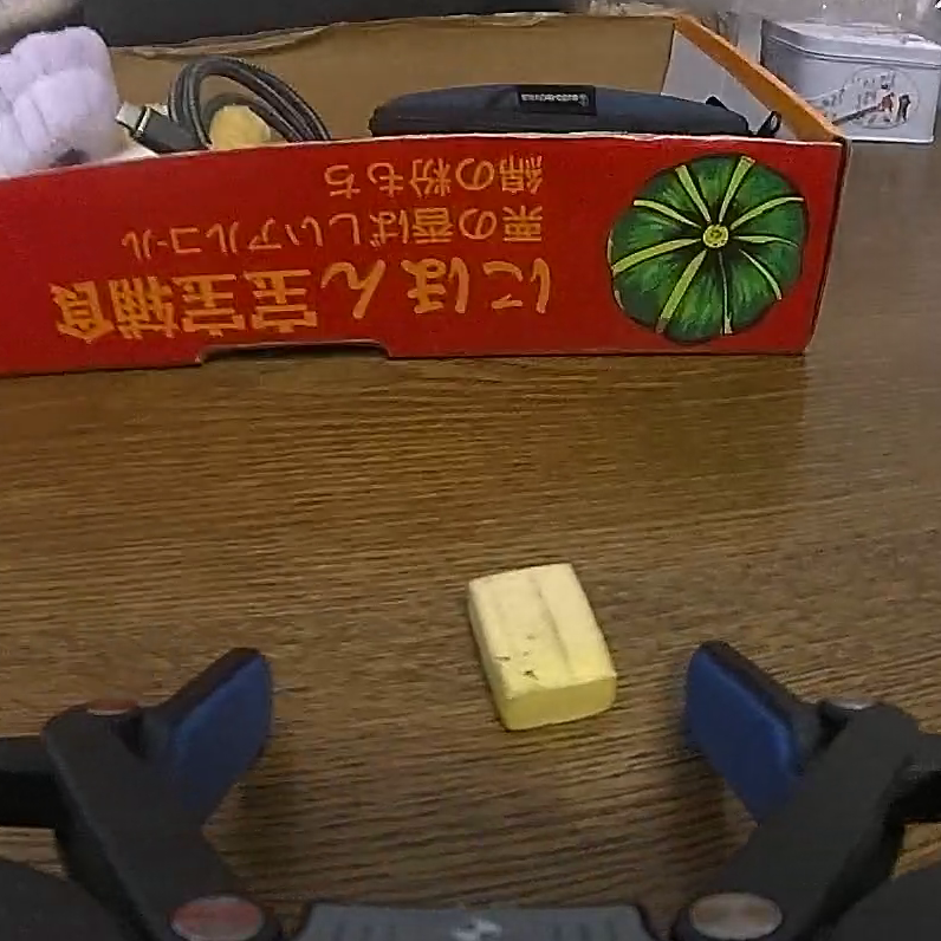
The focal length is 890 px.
- Is the yellow block small enough across to fit a 0.01 metres opening? Answer yes or no.
- No
- The yellow block — depth (meters)? Tell me briefly.
- About 0.160 metres.
